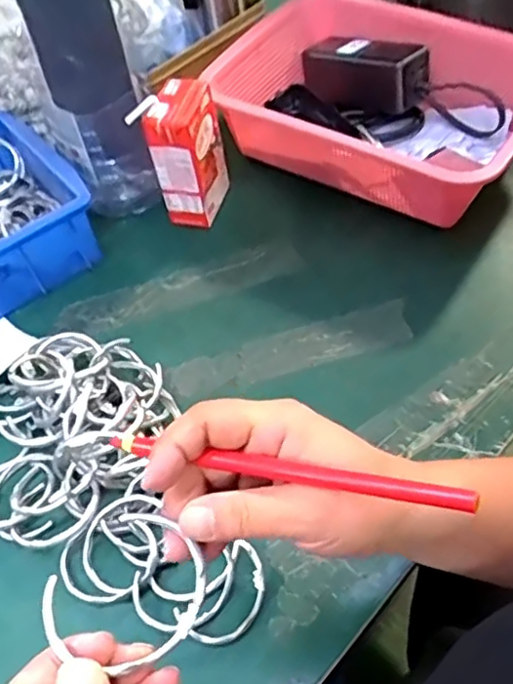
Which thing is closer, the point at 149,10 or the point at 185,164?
the point at 185,164

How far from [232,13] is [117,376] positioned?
1.531ft

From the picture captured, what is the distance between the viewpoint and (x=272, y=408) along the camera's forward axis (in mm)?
270

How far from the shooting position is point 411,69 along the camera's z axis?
2.012ft

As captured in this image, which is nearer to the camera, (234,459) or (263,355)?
(234,459)

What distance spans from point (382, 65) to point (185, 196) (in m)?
0.221

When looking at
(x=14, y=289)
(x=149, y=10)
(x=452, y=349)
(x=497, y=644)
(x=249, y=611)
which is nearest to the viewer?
(x=497, y=644)

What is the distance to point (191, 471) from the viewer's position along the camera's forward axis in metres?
0.279

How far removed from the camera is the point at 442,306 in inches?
20.91

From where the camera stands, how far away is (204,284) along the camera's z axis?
573mm

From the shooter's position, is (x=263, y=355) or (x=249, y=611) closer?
(x=249, y=611)

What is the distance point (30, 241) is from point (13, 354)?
96 millimetres

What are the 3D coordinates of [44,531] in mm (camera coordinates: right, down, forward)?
(-149, 134, 436)

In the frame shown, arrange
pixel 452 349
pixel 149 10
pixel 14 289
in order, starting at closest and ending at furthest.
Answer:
pixel 452 349, pixel 14 289, pixel 149 10

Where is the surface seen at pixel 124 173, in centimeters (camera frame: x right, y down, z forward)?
(-12.4, -15.8, 62.6)

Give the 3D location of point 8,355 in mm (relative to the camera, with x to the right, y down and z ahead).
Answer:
(-199, 13, 517)

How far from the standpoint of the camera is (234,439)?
10.48 inches

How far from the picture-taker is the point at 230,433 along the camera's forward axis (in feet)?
0.871

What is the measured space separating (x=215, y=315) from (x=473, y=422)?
0.766ft

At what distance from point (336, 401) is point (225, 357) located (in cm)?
10.0

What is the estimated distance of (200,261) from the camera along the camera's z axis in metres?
0.590

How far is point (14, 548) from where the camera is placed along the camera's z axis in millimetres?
429

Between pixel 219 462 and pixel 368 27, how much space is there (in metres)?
0.588
